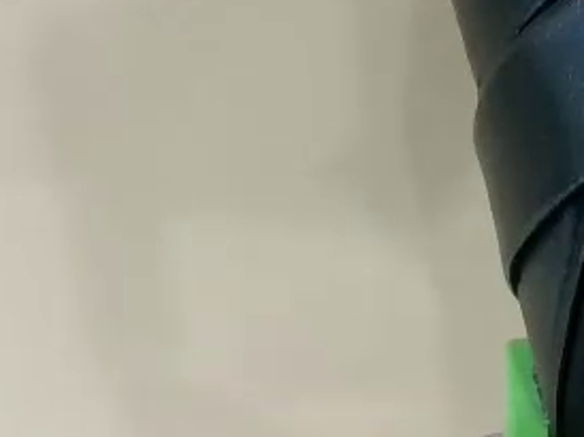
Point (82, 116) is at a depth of 0.395 meters.
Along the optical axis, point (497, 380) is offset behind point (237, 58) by 0.072 meters.
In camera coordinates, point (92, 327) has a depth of 0.460 meters.
